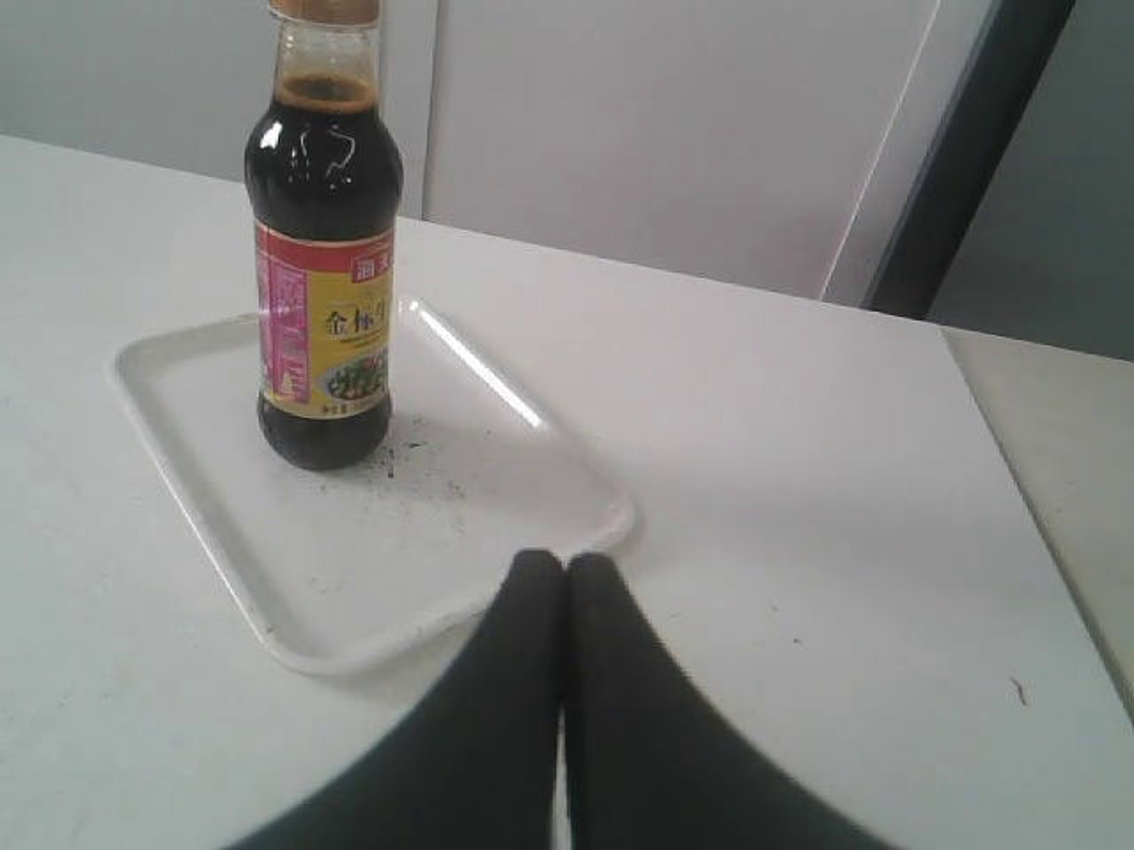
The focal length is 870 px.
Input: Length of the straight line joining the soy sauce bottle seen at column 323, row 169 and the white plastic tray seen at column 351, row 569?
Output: Roughly 176 mm.
